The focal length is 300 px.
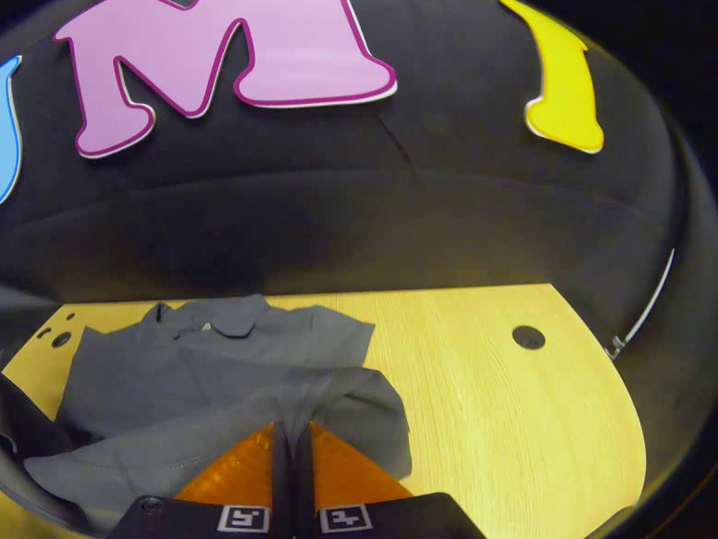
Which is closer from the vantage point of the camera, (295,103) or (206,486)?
(206,486)

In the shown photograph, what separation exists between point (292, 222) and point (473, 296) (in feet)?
1.067

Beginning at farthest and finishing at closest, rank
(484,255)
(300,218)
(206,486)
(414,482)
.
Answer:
(484,255) > (300,218) > (414,482) > (206,486)

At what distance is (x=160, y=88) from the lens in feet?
0.629

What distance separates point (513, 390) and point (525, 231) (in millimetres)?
249

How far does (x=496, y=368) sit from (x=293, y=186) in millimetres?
350

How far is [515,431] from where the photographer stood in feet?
0.811

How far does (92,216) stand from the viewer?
283mm

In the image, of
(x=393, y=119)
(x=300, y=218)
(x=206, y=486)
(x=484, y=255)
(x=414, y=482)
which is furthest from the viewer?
(x=484, y=255)

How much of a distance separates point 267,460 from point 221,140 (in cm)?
31.0

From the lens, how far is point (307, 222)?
0.359 metres

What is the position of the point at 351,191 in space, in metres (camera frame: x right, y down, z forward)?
(-0.006, -0.101, 0.330)

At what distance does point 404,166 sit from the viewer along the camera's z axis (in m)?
0.310

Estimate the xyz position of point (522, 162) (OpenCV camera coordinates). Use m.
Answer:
(0.211, -0.152, 0.308)

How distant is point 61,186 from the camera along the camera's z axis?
0.232 meters

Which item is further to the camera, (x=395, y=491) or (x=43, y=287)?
(x=43, y=287)

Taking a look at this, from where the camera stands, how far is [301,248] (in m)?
0.391

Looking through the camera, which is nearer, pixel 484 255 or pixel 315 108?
pixel 315 108

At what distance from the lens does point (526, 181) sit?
32.8 cm

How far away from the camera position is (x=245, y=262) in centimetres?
40.1

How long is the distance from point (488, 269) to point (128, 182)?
0.532 meters

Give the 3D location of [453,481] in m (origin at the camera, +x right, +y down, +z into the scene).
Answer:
(0.107, 0.216, 0.203)

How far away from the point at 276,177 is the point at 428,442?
35.4 cm
